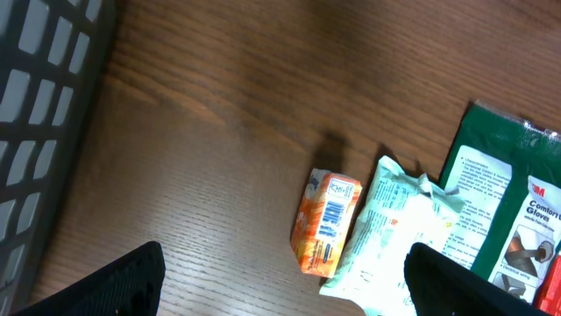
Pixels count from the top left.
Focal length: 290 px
The small orange box at pixel (331, 193) lies roughly 0.114 metres from the fingertips.
The pale green pouch lies ahead of the gripper tips, along the gripper axis, by 0.119 metres.
Compared with the jaws, the pale green pouch is off to the right.
